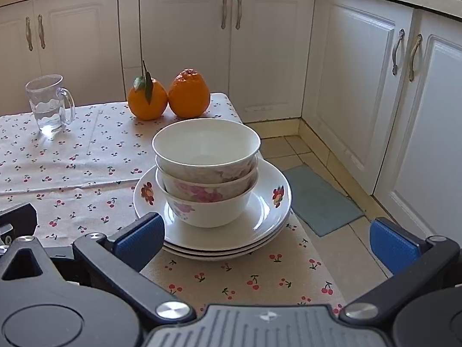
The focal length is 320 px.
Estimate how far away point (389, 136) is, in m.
1.00
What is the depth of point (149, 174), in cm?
38.6
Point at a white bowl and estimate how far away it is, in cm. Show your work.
Location: (199, 214)
Edge pixels: (173, 211), (249, 200)
Span in the image = sqrt((249 - 173)^2 + (211 - 200)^2) = 77 px
Real span: about 7.9 cm
Depth = focal length * real span / span in the image = 320 * 7.9 / 77 = 32.8 cm
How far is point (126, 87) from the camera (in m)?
1.27
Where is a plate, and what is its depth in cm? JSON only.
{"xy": [268, 208], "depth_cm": 37.4}
